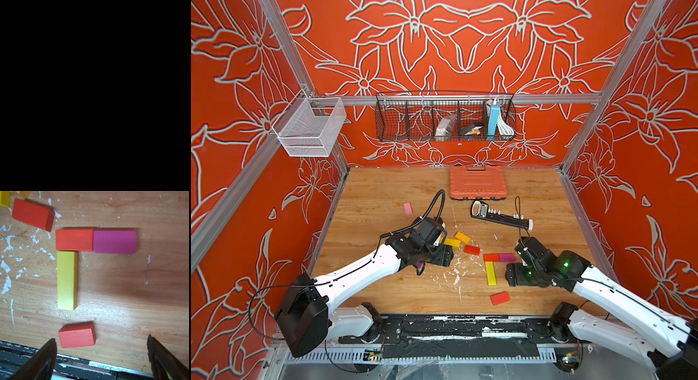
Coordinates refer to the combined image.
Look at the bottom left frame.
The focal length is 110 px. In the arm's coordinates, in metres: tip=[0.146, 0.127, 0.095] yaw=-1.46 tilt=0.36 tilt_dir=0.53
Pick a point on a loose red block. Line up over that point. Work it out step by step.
Loose red block: at (76, 336)
Where the gripper would land: (110, 308)
Error right in the picture ~ -0.056 m
Error up in the picture ~ -0.043 m
Picture right, in the arm's axes = (cos(yaw), sin(yaw)) = (cos(-1.46), sin(-1.46)) = (0.111, -0.994)
Picture up, in the arm's axes = (-sin(yaw), cos(yaw)) = (0.994, 0.111)
Move = error right * picture right + error up * picture up = -0.056 * (0.111, -0.994) + (-0.043) * (0.994, 0.111) = (-0.049, 0.051) m
Goal = tip + move = (0.146, 0.127) + (-0.049, 0.051) = (0.097, 0.178) m
Distance to move = sqrt((-0.049)**2 + 0.051**2) = 0.071 m
Lined up before the move (within 0.02 m)? 0.071 >= 0.02, so no
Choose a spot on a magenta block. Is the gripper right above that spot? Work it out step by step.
Magenta block: at (114, 241)
Where the gripper would land: (110, 308)
Error right in the picture ~ 0.005 m
Error up in the picture ~ 0.098 m
Picture right, in the arm's axes = (cos(yaw), sin(yaw)) = (cos(-1.46), sin(-1.46)) = (0.111, -0.994)
Picture up, in the arm's axes = (-sin(yaw), cos(yaw)) = (0.994, 0.111)
Move = error right * picture right + error up * picture up = 0.005 * (0.111, -0.994) + 0.098 * (0.994, 0.111) = (0.098, 0.006) m
Goal = tip + move = (0.146, 0.127) + (0.098, 0.006) = (0.244, 0.133) m
Distance to move = sqrt(0.098**2 + 0.006**2) = 0.098 m
Lined up (within 0.02 m)? 0.098 >= 0.02, so no
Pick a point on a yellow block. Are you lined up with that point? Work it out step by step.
Yellow block: at (67, 280)
Where the gripper would land: (110, 308)
Error right in the picture ~ -0.068 m
Error up in the picture ~ 0.045 m
Picture right, in the arm's axes = (cos(yaw), sin(yaw)) = (cos(-1.46), sin(-1.46)) = (0.111, -0.994)
Picture up, in the arm's axes = (-sin(yaw), cos(yaw)) = (0.994, 0.111)
Move = error right * picture right + error up * picture up = -0.068 * (0.111, -0.994) + 0.045 * (0.994, 0.111) = (0.037, 0.073) m
Goal = tip + move = (0.146, 0.127) + (0.037, 0.073) = (0.183, 0.200) m
Distance to move = sqrt(0.037**2 + 0.073**2) = 0.082 m
Lined up (within 0.02 m)? 0.082 >= 0.02, so no
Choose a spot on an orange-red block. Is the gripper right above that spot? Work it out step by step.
Orange-red block: at (74, 240)
Where the gripper would land: (110, 308)
Error right in the picture ~ -0.054 m
Error up in the picture ~ 0.102 m
Picture right, in the arm's axes = (cos(yaw), sin(yaw)) = (cos(-1.46), sin(-1.46)) = (0.111, -0.994)
Picture up, in the arm's axes = (-sin(yaw), cos(yaw)) = (0.994, 0.111)
Move = error right * picture right + error up * picture up = -0.054 * (0.111, -0.994) + 0.102 * (0.994, 0.111) = (0.095, 0.065) m
Goal = tip + move = (0.146, 0.127) + (0.095, 0.065) = (0.241, 0.192) m
Distance to move = sqrt(0.095**2 + 0.065**2) = 0.115 m
Lined up (within 0.02 m)? 0.115 >= 0.02, so no
